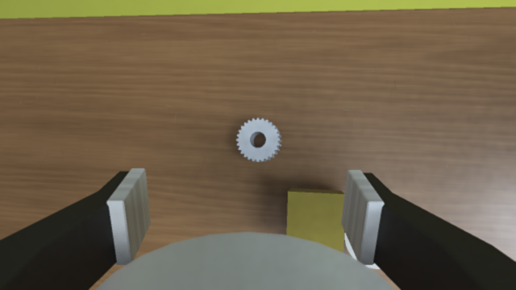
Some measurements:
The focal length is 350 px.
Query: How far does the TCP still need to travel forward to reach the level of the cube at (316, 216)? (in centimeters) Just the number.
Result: 8.5
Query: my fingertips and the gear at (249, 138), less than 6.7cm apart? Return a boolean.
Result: false
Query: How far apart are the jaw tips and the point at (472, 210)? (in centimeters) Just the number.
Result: 20.8
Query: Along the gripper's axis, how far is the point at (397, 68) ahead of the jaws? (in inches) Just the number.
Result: 6.1
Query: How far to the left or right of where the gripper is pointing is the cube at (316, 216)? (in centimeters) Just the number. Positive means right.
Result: 4.7
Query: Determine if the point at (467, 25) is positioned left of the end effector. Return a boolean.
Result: false
